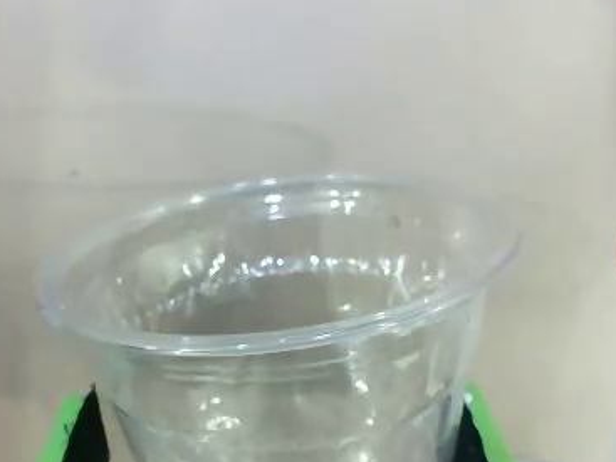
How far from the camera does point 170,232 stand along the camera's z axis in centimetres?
14.9

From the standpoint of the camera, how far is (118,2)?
0.144 meters

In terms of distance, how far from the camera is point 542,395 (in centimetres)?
17.0

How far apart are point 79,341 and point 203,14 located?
9.3 centimetres

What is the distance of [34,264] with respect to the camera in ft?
0.500

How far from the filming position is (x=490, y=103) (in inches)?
6.15

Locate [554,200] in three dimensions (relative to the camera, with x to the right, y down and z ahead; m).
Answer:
(0.069, -0.008, 0.161)

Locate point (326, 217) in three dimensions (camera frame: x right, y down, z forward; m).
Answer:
(0.005, -0.003, 0.152)

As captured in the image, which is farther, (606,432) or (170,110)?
(606,432)

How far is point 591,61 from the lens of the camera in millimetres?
157

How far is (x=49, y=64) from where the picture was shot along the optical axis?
14.5 centimetres

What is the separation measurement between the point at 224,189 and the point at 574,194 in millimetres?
97

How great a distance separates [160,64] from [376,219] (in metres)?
0.067

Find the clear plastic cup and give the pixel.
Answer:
(282, 380)

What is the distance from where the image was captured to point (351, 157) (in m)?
0.155

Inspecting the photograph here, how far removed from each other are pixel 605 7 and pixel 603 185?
0.051m
